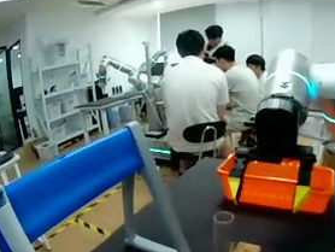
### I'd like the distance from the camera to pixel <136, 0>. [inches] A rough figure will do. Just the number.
176

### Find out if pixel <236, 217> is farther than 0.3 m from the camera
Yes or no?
Yes.

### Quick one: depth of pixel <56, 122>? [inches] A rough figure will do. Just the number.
172

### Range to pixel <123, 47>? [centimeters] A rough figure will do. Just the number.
578

